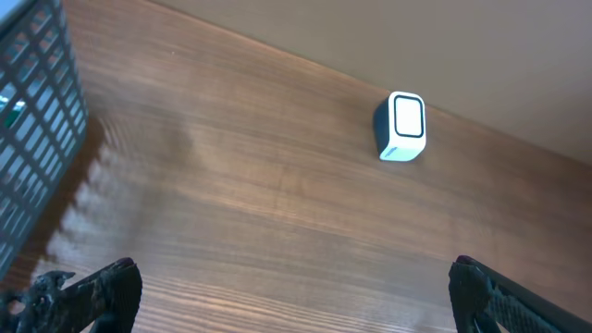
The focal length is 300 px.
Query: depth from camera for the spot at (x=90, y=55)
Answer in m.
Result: about 0.515 meters
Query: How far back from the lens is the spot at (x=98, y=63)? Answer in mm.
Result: about 514 millimeters
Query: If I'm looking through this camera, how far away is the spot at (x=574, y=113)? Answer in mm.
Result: about 708 millimeters
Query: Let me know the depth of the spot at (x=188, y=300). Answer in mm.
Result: about 408 millimeters
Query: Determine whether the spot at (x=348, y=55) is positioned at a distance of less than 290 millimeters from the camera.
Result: no
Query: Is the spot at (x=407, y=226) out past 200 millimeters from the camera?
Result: yes
